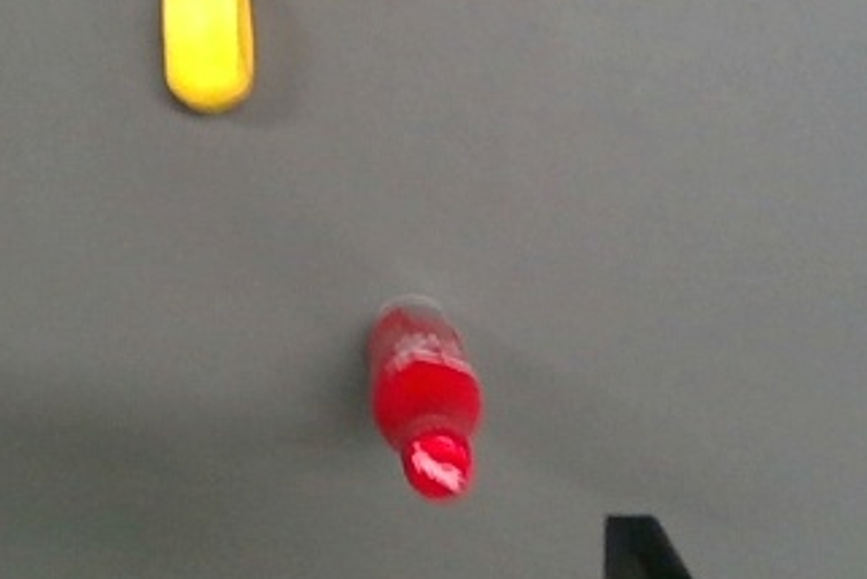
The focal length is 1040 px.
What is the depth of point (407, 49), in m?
0.577
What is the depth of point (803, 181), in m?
0.590
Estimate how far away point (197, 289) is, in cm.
59.1
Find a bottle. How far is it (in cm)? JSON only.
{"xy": [426, 394], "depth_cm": 45.5}
